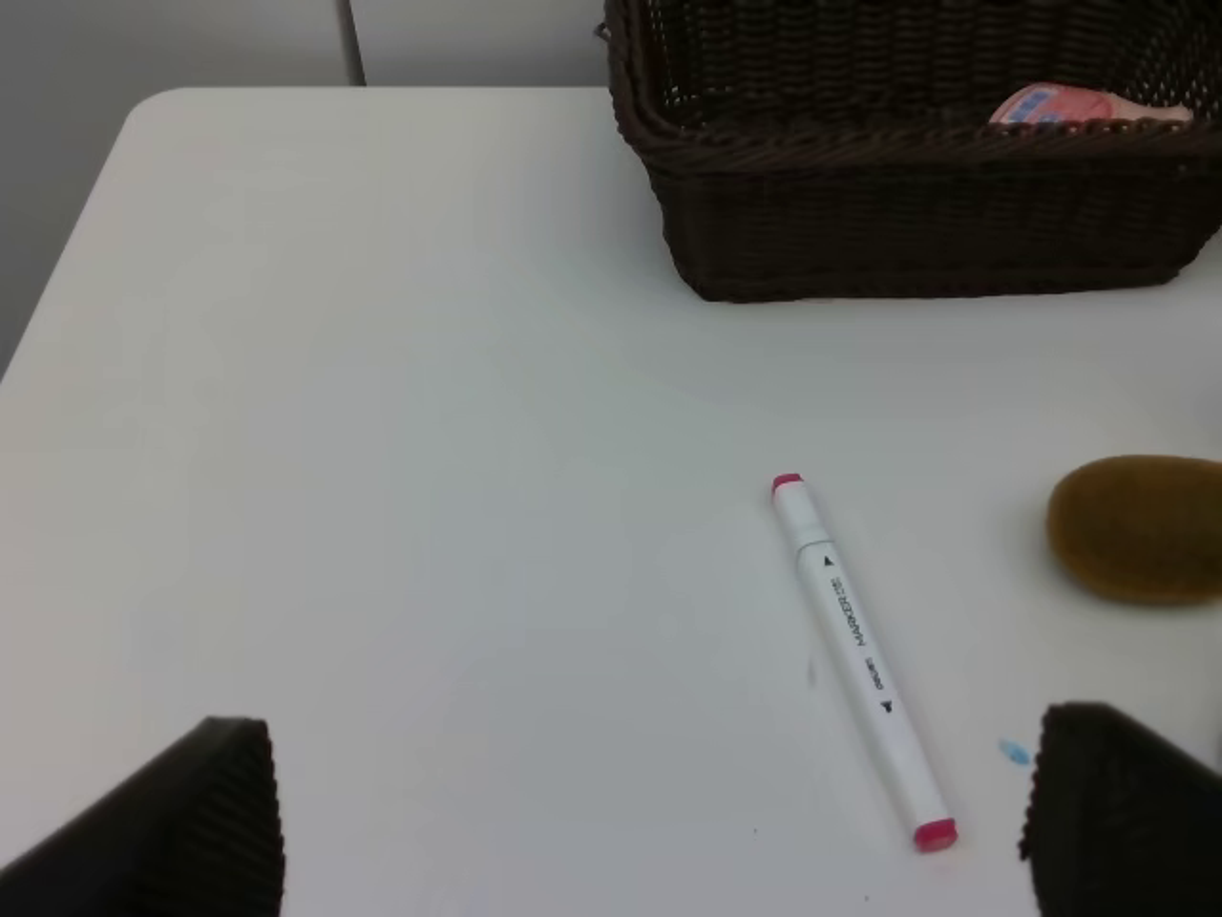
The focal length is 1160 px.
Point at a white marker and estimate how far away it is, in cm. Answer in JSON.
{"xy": [860, 660], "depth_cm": 40.4}
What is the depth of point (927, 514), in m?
0.465
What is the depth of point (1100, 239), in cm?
52.6
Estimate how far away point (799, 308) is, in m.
0.553
